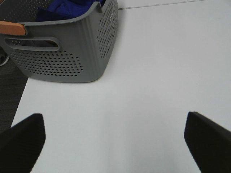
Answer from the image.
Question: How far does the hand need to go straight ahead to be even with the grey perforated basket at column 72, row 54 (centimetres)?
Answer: 27.6

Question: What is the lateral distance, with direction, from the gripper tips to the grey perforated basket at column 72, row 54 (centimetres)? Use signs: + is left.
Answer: +8.6

